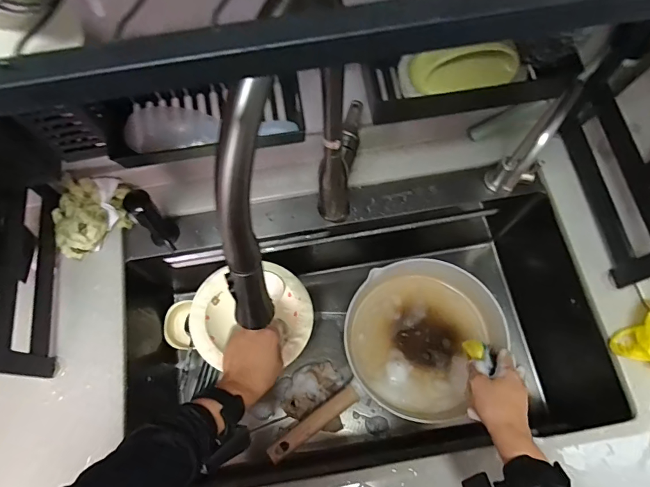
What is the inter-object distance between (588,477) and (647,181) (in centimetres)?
39.0

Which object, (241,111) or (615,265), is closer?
(241,111)

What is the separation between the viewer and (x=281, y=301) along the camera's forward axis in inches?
29.15

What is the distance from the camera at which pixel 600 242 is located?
0.65 meters

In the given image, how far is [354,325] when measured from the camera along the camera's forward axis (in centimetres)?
80.7

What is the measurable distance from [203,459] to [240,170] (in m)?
0.35

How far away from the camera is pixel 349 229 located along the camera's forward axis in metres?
0.71

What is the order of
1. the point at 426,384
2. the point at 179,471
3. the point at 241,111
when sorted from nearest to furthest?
the point at 241,111
the point at 179,471
the point at 426,384

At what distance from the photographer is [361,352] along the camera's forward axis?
2.616 ft

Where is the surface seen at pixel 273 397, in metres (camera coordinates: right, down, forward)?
(-0.098, 0.294, 0.780)

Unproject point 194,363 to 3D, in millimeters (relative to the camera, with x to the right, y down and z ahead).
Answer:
(-254, 233, 789)

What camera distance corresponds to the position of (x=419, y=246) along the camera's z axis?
90.7 cm

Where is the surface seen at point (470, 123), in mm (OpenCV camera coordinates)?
(244, -202, 722)

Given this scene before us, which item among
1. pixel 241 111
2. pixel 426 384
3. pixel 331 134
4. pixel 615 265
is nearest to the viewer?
pixel 241 111

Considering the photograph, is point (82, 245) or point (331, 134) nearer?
point (331, 134)

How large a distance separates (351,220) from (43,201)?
488mm

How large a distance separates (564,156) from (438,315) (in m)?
0.34

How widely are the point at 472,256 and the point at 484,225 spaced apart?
0.13m

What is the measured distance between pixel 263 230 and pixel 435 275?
34.9cm

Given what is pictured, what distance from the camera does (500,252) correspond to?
2.877 ft

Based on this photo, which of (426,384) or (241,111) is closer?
(241,111)

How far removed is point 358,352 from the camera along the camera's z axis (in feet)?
2.61

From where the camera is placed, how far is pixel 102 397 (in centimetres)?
58.2
